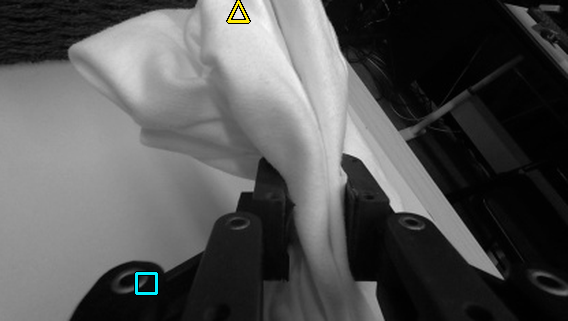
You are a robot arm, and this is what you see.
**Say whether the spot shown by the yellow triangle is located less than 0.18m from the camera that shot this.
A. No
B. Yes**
B

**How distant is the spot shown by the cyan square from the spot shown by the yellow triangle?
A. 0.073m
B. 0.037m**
A

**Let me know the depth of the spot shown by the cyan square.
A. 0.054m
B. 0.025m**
A

